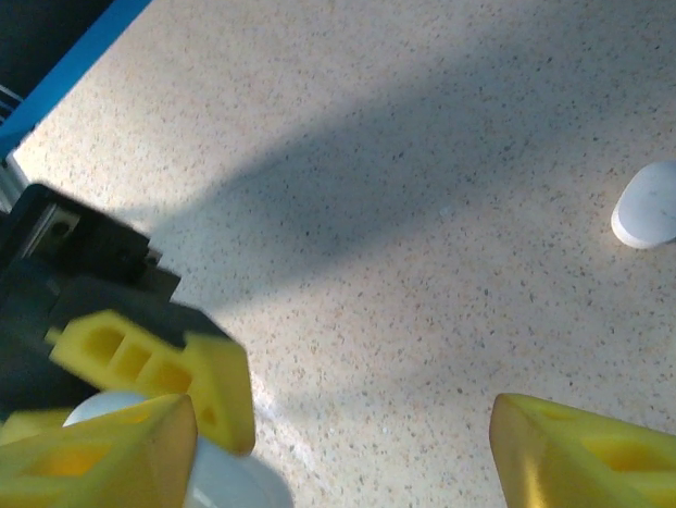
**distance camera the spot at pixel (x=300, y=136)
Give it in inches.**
Looks like 15.9 inches.

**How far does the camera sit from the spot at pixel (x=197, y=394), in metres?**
Its depth is about 0.123 metres.

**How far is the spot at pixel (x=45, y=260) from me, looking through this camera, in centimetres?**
It's 14.1 centimetres away.

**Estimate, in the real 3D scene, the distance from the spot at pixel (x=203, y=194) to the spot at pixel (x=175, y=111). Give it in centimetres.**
Approximately 11.4 centimetres.

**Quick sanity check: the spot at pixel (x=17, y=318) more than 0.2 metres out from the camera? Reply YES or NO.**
NO.

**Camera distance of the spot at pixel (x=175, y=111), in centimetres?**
It's roughly 46.3 centimetres from the lens.

